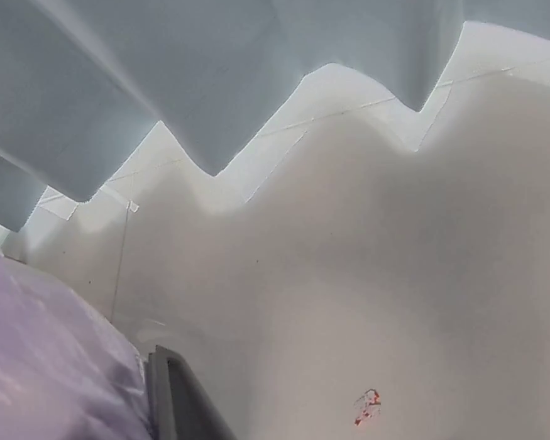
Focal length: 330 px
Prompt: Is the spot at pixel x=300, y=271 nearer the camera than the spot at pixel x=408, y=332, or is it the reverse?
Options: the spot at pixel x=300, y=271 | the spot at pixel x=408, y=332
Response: the spot at pixel x=408, y=332

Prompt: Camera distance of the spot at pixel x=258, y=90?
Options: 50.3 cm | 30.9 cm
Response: 30.9 cm

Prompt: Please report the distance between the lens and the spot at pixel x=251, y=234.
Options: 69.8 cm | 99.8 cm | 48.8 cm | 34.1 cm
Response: 34.1 cm

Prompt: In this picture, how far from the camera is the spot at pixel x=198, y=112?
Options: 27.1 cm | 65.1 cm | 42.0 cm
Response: 27.1 cm

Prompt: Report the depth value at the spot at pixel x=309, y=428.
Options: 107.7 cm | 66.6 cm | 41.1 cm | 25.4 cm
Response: 25.4 cm

